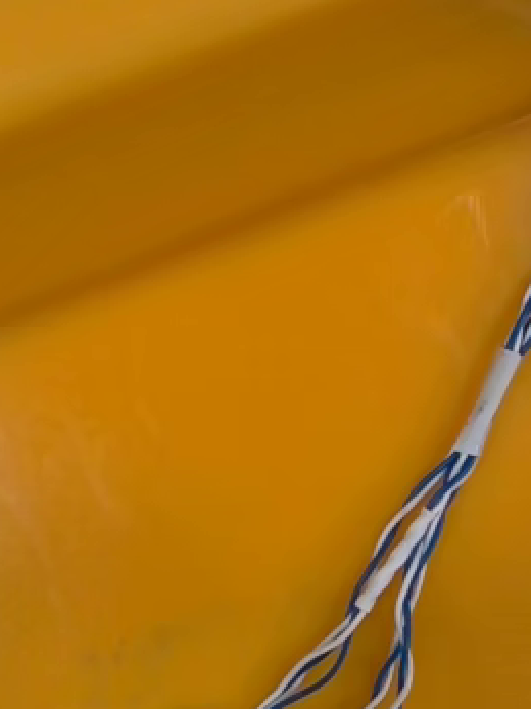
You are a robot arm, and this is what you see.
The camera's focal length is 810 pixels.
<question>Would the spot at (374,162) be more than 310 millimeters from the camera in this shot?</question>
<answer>no</answer>
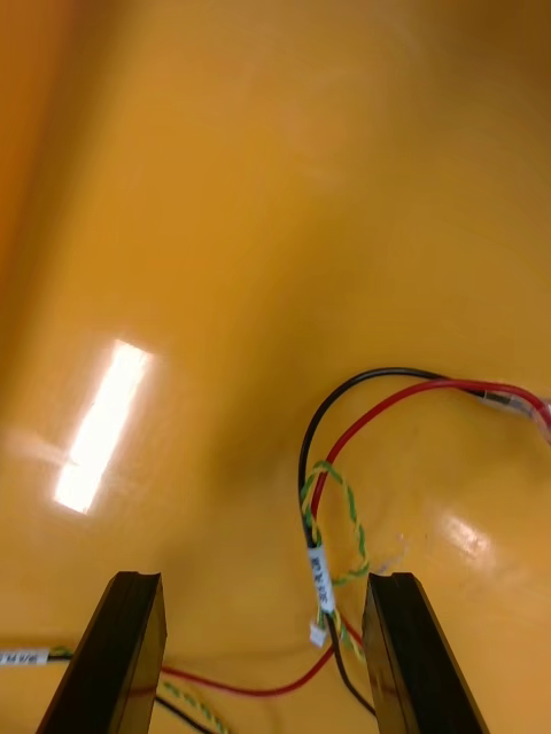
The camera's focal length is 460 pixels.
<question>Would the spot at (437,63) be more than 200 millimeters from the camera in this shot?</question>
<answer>no</answer>
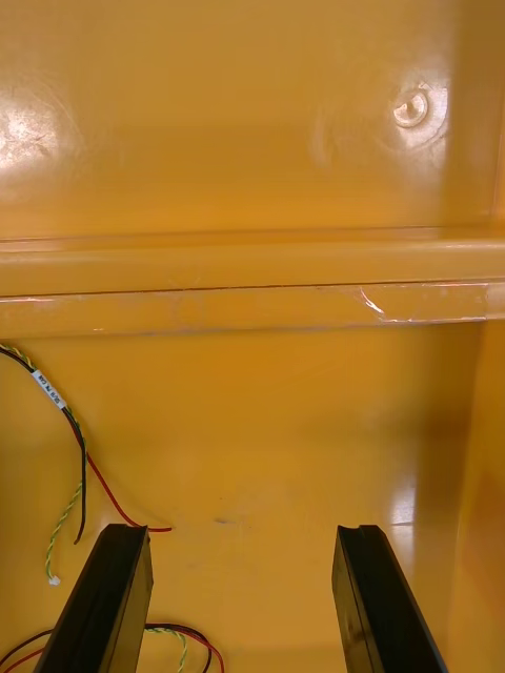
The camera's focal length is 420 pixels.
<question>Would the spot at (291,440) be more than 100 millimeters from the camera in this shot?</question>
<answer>yes</answer>
